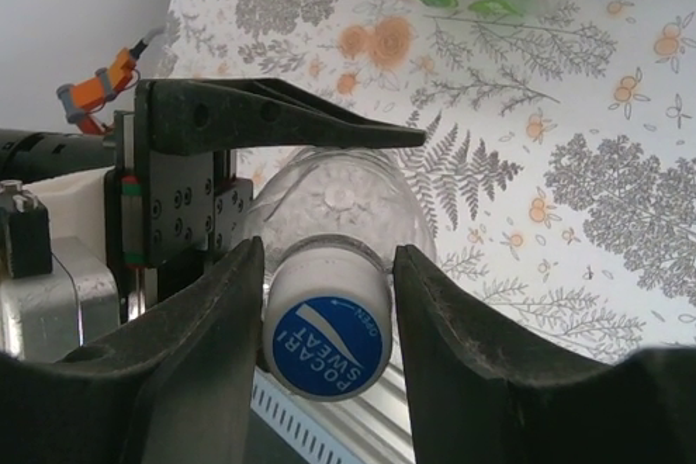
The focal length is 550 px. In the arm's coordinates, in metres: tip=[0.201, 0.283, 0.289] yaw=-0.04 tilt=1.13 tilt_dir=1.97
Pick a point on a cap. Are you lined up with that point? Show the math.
Cap: pixel (326, 318)
Where the gripper would land if lowered vertically: (619, 242)
Error right in the picture ≈ 0.020 m (measured in the arm's xy plane; from this camera angle, the point appears left of the landing spot)
Error up in the picture ≈ -0.013 m
Picture right, in the arm's axes = (cos(yaw), sin(yaw)) = (cos(-0.04), sin(-0.04)) = (0.999, -0.040)
Picture up, in the arm's axes = (-sin(yaw), cos(yaw)) = (0.040, 0.999)
Move = error right · picture right + error up · picture up = 0.020 · (0.999, -0.040) + (-0.013) · (0.040, 0.999) = (0.019, -0.014) m
Goal = tip + move = (0.201, 0.283) + (0.019, -0.014) = (0.220, 0.269) m
Length of the move = √(0.019² + (-0.014)²) = 0.024 m
Lined up (within 0.02 m)? 0.024 ≥ 0.02, so no
